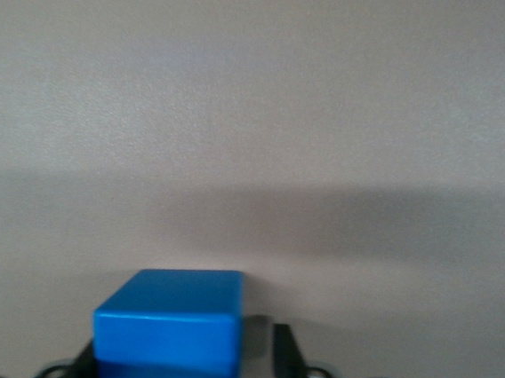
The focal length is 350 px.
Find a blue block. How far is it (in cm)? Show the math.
Pixel: (168, 330)
Edges: (94, 347), (239, 347)
Size in pixels = 239 - 94 = 145 px
True size ≈ 5.0 cm
Depth = focal length * true size / size in pixels = 350 * 5.0 / 145 = 12.1 cm
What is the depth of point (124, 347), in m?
0.118
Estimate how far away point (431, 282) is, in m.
0.150
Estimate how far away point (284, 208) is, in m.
0.151
